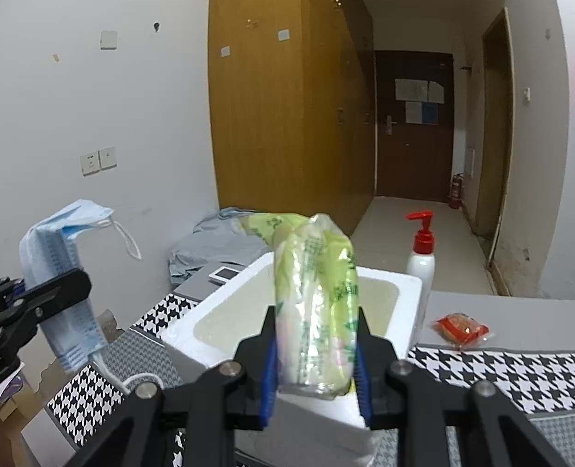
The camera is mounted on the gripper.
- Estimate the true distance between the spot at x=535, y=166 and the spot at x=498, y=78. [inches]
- 52.3in.
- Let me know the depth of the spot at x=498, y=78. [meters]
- 1.727m.
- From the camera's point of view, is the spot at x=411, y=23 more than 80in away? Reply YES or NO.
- YES.
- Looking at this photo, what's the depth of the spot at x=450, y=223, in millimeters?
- 2753mm.
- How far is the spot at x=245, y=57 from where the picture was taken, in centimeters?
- 130.8cm.
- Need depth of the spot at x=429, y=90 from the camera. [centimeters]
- 296.7cm.
